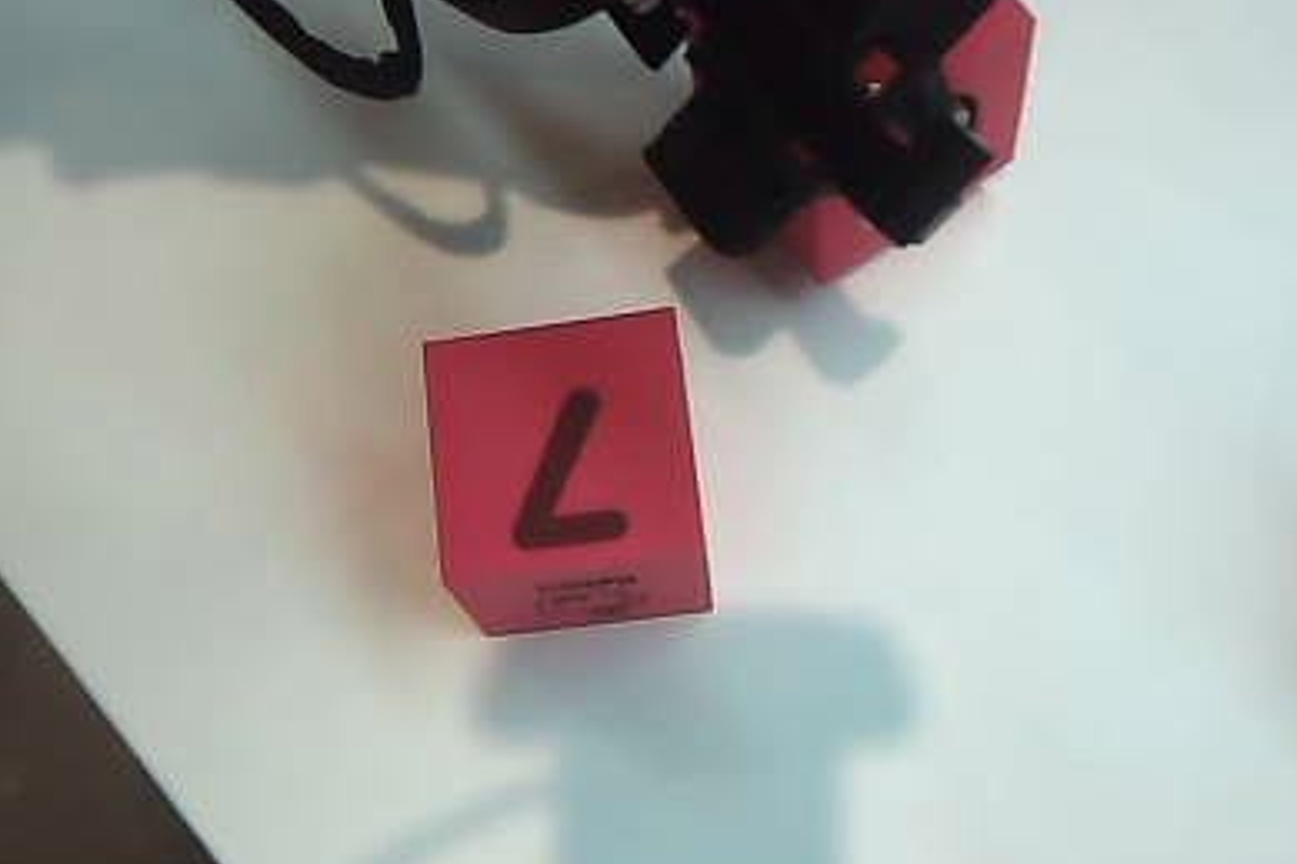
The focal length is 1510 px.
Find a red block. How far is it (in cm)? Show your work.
Position in the image: (558, 421)
Edges: (544, 329), (581, 621)
Apparent size = sqrt((581 - 544)^2 + (621 - 329)^2) = 294 px
Real size ≈ 6.1 cm
Distance = focal length * real size / apparent size = 1510 * 6.1 / 294 = 31.3 cm
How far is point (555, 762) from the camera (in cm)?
32.7
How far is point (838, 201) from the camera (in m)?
0.309
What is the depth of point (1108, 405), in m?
0.331
